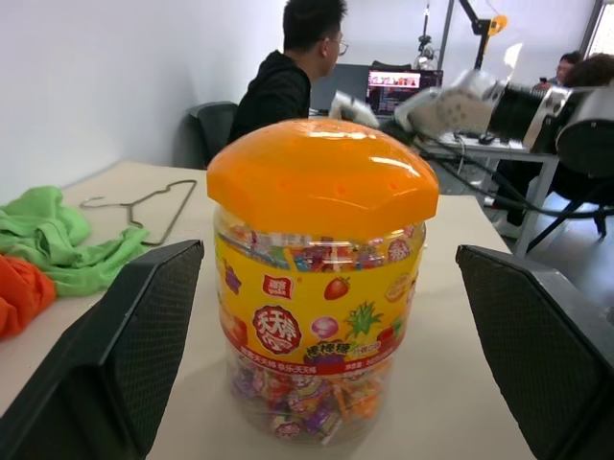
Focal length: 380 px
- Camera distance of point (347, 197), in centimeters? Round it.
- about 19 centimeters
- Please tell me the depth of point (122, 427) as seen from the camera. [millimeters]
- about 62 millimeters
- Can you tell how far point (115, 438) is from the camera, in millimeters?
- about 61 millimeters
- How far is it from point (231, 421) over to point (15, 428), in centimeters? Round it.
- about 25 centimeters
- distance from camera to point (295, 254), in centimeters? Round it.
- about 19 centimeters
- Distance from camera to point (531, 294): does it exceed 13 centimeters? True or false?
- false
